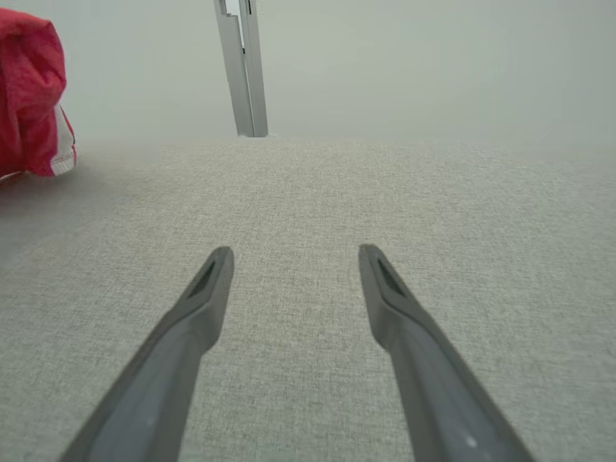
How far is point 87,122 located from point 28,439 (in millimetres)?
803

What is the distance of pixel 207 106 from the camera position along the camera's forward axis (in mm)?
671

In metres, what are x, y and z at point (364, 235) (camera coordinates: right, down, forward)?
(0.039, 0.003, 0.227)

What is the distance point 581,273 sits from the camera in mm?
202

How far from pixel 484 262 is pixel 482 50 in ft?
1.697

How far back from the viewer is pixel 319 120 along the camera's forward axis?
0.667 metres

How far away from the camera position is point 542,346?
16.6 cm

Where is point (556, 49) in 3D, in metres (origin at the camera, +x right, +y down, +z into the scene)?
(0.419, -0.306, 0.545)

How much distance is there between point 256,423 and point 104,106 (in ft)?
2.642

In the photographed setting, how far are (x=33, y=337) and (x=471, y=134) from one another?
72.8cm

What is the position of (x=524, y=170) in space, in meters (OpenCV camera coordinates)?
(0.197, -0.056, 0.301)

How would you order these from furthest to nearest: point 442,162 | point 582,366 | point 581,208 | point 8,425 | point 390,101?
point 390,101, point 442,162, point 581,208, point 582,366, point 8,425

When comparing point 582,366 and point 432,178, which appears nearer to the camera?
point 582,366

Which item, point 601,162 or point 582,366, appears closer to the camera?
point 582,366

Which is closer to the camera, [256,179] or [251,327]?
[251,327]

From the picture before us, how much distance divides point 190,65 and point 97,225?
0.511 m

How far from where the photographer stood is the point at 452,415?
0.198 feet

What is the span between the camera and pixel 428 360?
70 mm

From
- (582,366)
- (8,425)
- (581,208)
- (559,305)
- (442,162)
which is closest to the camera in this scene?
(8,425)

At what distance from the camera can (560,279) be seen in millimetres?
199

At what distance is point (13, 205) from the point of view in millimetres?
271

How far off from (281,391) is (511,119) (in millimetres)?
686

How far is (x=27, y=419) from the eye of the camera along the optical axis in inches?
5.38
